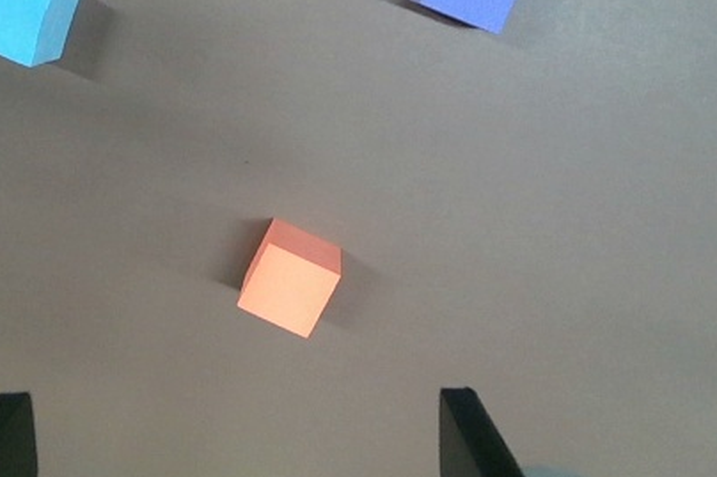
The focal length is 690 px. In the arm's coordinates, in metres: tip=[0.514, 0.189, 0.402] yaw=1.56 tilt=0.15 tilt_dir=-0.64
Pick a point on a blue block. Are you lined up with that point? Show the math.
Blue block: at (20, 7)
Going straight down, the gripper lands at: (308, 108)
Error right in the picture ≈ -0.200 m
Error up in the picture ≈ 0.085 m
Picture right, in the arm's axes = (cos(yaw), sin(yaw)) = (cos(1.56), sin(1.56)) = (0.011, 1.000)
Picture up, in the arm's axes = (-sin(yaw), cos(yaw)) = (-1.000, 0.011)
Move = error right × picture right + error up × picture up = -0.200 × (0.011, 1.000) + 0.085 × (-1.000, 0.011) = (-0.087, -0.199) m
Goal = tip + move = (0.514, 0.189) + (-0.087, -0.199) = (0.427, -0.010) m
Length of the move = √((-0.087)² + (-0.199)²) = 0.217 m
Lined up (within 0.02 m)? 0.217 ≥ 0.02, so no
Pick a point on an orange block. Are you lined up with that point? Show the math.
Orange block: at (297, 268)
Going straight down, the gripper lands at: (308, 108)
Error right in the picture ≈ -0.006 m
Error up in the picture ≈ -0.115 m
Picture right, in the arm's axes = (cos(yaw), sin(yaw)) = (cos(1.56), sin(1.56)) = (0.011, 1.000)
Picture up, in the arm's axes = (-sin(yaw), cos(yaw)) = (-1.000, 0.011)
Move = error right × picture right + error up × picture up = -0.006 × (0.011, 1.000) + (-0.115) × (-1.000, 0.011) = (0.115, -0.007) m
Goal = tip + move = (0.514, 0.189) + (0.115, -0.007) = (0.629, 0.182) m
Length of the move = √(0.115² + (-0.007)²) = 0.115 m
Lined up (within 0.02 m)? 0.115 ≥ 0.02, so no
